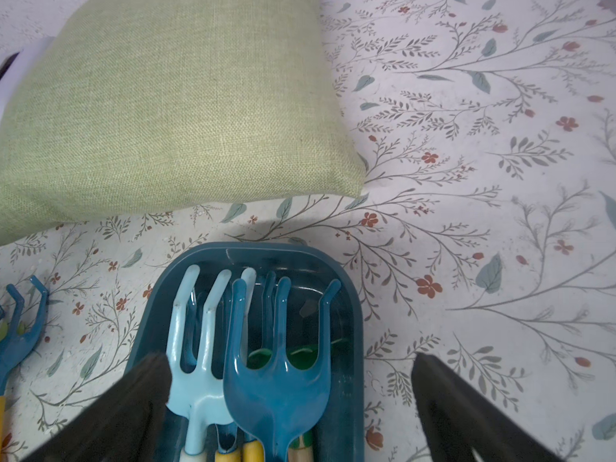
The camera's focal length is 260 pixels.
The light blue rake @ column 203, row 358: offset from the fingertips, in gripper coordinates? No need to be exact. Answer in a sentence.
Move 6 centimetres to the left, 8 centimetres down and 7 centimetres forward.
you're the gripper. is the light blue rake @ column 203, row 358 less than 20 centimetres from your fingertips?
Yes.
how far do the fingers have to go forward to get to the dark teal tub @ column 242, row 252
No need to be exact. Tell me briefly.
Roughly 12 centimetres.
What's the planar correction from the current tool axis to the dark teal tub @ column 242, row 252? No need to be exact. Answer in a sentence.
To line the gripper up with the dark teal tub @ column 242, row 252 in its own frame, it should move 4 centimetres to the left and 3 centimetres down.
